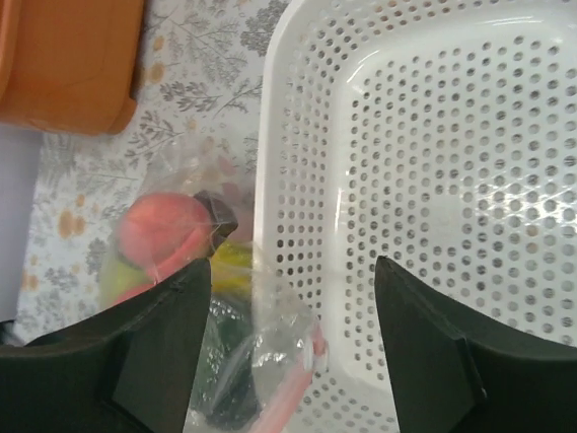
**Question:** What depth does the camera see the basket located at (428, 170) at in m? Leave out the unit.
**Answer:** 0.316

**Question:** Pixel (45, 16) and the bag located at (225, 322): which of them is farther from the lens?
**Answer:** pixel (45, 16)

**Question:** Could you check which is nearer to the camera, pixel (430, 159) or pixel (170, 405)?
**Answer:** pixel (170, 405)

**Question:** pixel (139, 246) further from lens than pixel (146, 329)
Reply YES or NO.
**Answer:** YES

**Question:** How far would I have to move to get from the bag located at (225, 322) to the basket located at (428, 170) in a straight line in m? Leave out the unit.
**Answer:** 0.197

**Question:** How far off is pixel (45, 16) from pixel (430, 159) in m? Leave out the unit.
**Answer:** 0.413

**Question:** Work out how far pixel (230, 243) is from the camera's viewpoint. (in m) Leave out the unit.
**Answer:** 0.310

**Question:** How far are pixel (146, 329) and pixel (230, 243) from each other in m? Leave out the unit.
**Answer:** 0.225

